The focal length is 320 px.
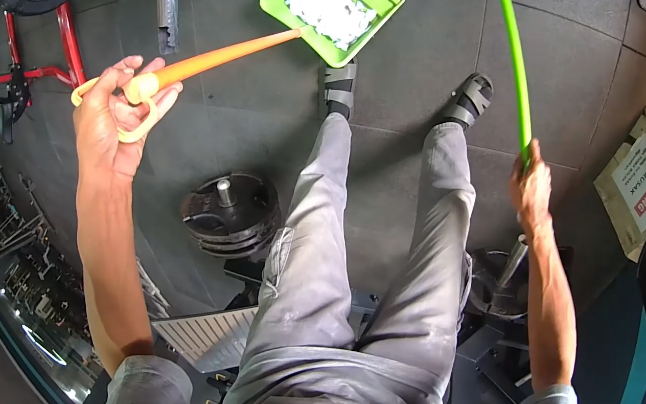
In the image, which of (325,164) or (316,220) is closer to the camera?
(316,220)

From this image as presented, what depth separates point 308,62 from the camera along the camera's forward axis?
0.960 m

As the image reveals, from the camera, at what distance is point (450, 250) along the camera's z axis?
0.539m

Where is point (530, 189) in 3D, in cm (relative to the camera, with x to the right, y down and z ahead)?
(33.9, -1.1, 43.7)

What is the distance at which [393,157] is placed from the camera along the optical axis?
110.6cm

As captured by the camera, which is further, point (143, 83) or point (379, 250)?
point (379, 250)

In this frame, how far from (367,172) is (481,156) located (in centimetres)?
42.9

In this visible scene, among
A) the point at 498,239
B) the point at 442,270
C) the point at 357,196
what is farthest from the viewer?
the point at 357,196

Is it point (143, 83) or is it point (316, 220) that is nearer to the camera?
point (143, 83)

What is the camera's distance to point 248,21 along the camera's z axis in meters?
0.934

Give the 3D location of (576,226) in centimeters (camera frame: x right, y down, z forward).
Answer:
(105.1, 14.0, 100.4)

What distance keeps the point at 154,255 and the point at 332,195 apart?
2.351 m

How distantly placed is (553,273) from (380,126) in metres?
0.787

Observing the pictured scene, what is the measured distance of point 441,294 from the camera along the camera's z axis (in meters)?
0.488

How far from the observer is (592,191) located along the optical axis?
0.899m

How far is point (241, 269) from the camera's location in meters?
1.365

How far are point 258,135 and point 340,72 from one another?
47.4 centimetres

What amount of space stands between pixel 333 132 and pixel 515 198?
54.1cm

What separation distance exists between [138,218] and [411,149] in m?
2.048

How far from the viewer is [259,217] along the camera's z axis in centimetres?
109.3

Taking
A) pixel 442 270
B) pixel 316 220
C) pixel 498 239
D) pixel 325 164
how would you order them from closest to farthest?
1. pixel 442 270
2. pixel 316 220
3. pixel 325 164
4. pixel 498 239

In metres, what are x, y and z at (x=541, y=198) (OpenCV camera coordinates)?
(0.363, 0.004, 0.436)

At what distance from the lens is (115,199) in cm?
24.2
